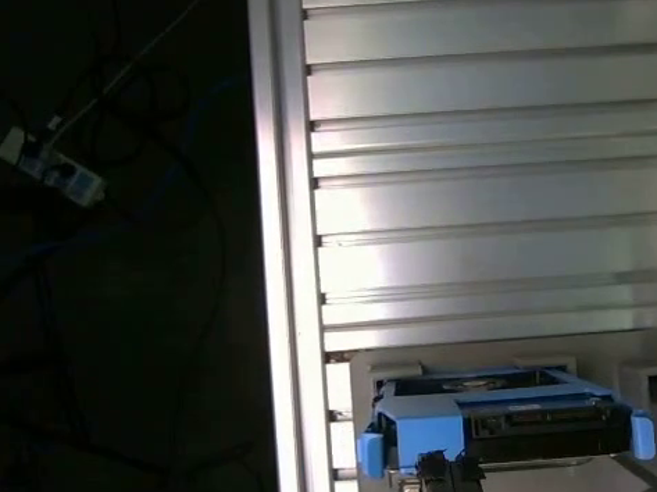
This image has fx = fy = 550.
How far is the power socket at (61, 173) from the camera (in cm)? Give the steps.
Actual size ≈ 22.2 cm
Opposite edges: (4, 140), (102, 198)
Size in the image = √((102 - 4)² + (198 - 140)²) = 114 px
Depth = focal length · actual size / size in the image = 550 · 22.2 / 114 = 107.1 cm
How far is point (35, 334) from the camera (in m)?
1.13
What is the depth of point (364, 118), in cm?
37.6
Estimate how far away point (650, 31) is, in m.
0.38
